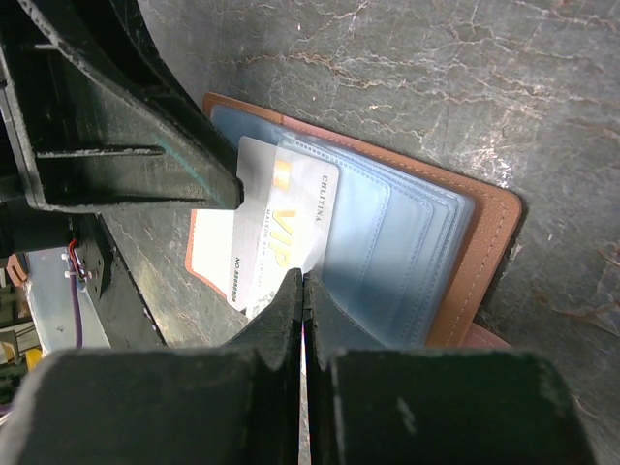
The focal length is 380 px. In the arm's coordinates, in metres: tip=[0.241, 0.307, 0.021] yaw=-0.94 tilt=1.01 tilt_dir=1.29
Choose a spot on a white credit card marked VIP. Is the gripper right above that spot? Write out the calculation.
White credit card marked VIP: at (280, 228)
Going straight down, the gripper lands at: (327, 271)
Offset right in the picture ≈ -0.014 m
Offset up in the picture ≈ 0.019 m
Picture right, in the arm's axes = (cos(yaw), sin(yaw)) = (cos(-0.94), sin(-0.94)) = (0.590, -0.808)
Picture up, in the arm's axes = (-sin(yaw), cos(yaw)) = (0.808, 0.590)
Move = offset right × picture right + offset up × picture up = -0.014 × (0.590, -0.808) + 0.019 × (0.808, 0.590) = (0.007, 0.023) m
New position = tip + move = (0.241, 0.307) + (0.007, 0.023) = (0.248, 0.330) m
Length of the move = √(0.007² + 0.023²) = 0.024 m
Lined up (within 0.02 m)? 0.024 ≥ 0.02, so no
